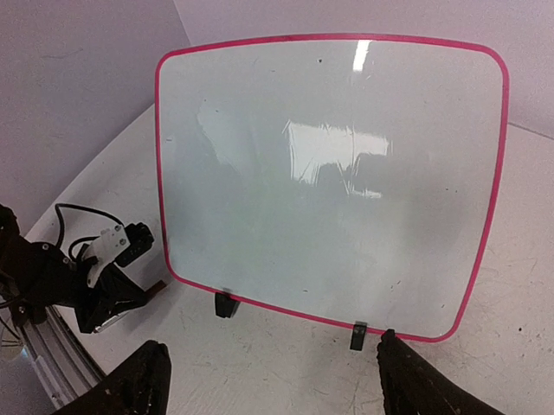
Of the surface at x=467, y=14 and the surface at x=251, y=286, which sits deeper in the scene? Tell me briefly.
The surface at x=467, y=14 is more distant.
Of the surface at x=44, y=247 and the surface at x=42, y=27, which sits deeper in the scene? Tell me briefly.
The surface at x=42, y=27 is more distant.
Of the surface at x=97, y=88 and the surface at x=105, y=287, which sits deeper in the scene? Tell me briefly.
The surface at x=97, y=88 is more distant.
